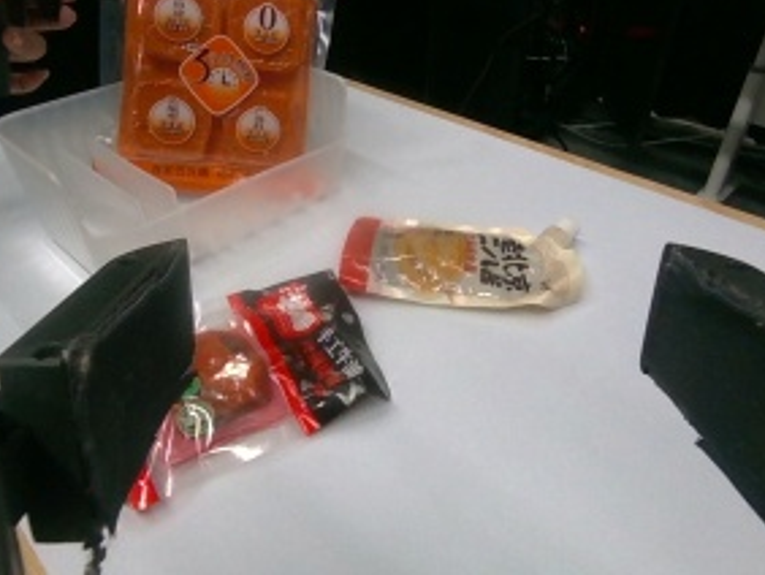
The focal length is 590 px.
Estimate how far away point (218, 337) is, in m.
0.33
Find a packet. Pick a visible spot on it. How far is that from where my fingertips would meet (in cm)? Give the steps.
Where the fingertips would meet: pixel (406, 283), depth ≈ 11.2 cm
Packet: pixel (419, 261), depth ≈ 39.8 cm
Forward = object depth - fingertip depth = 39.8 - 11.2 = 28.6 cm
Right of the fingertips ≈ 3.1 cm
Down from the fingertips ≈ 0.2 cm
Straight-line distance = √(forward² + right² + down²) = √(28.6² + 3.1² + 0.2²) = 28.8 cm
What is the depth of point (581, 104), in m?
2.15
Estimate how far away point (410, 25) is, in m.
1.71
